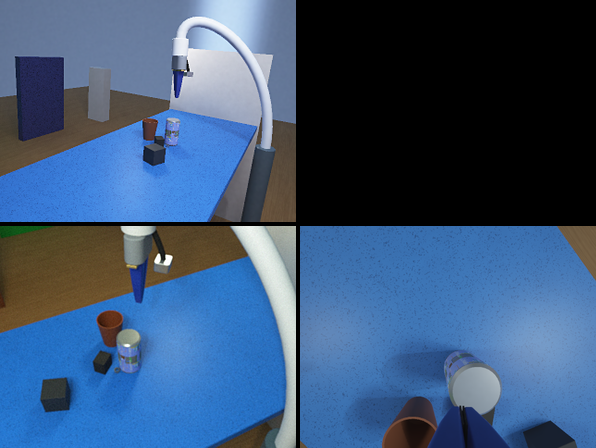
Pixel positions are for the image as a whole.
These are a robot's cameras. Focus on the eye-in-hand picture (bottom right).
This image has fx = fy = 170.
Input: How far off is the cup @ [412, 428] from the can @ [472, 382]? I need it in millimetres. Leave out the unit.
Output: 179
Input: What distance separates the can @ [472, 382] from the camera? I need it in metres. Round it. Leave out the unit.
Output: 0.20
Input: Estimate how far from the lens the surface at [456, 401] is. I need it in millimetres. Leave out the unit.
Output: 201
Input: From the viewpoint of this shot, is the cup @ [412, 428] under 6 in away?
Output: no
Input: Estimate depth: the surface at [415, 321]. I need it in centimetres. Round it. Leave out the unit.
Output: 31
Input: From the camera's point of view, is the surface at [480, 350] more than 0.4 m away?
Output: no
